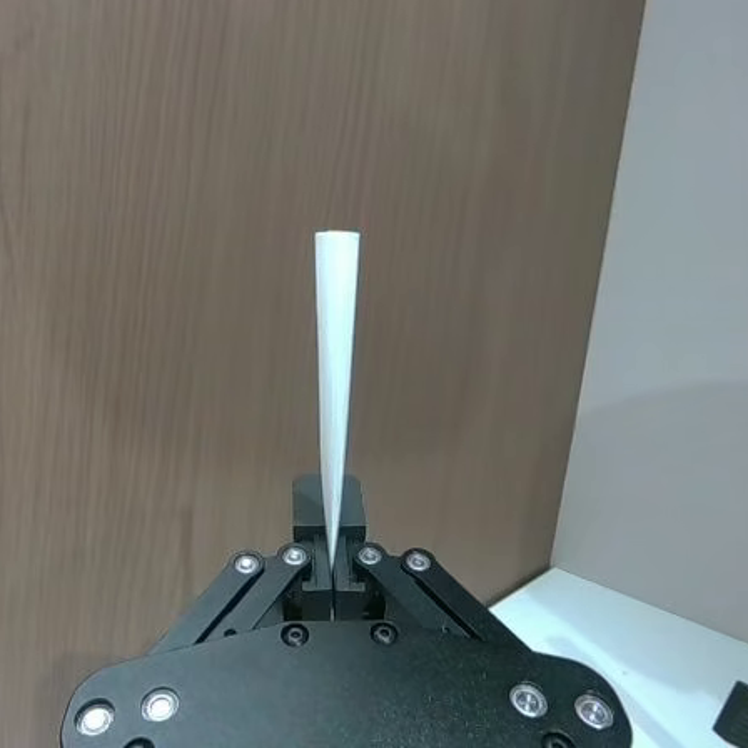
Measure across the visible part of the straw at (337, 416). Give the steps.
True span: about 7.4 cm
Edge pixels: (337, 231), (337, 540)
Apparent span = 540 - 231 = 309 px
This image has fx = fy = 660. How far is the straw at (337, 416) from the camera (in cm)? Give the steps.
Distance = focal length * true span / apparent span = 660 * 7.4 / 309 = 15.8 cm
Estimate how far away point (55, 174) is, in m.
0.267
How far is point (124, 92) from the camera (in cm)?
28.2
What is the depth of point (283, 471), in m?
0.405
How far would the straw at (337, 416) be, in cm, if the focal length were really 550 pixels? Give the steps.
Distance = focal length * true span / apparent span = 550 * 7.4 / 309 = 13.2 cm
